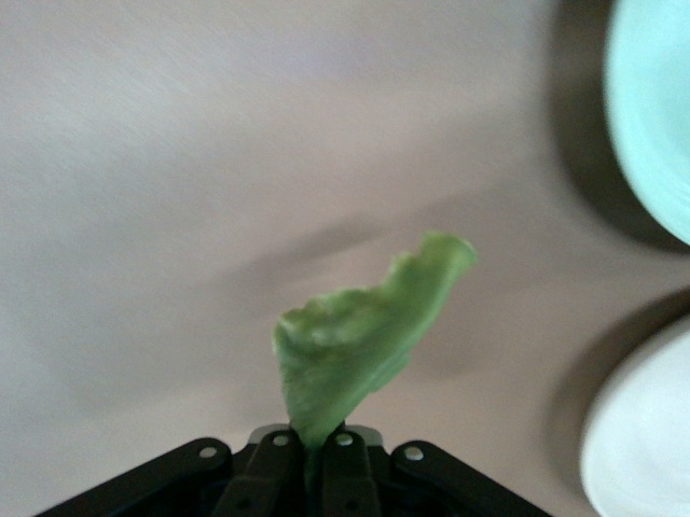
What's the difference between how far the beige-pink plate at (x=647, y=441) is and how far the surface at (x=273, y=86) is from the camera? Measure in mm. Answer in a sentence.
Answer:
The depth of the beige-pink plate at (x=647, y=441) exceeds that of the surface at (x=273, y=86) by 78mm.
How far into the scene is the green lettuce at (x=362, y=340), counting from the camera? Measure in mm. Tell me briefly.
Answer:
The green lettuce at (x=362, y=340) is at a depth of 120mm.
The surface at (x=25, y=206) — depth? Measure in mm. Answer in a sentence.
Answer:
The picture puts the surface at (x=25, y=206) at a depth of 198mm.
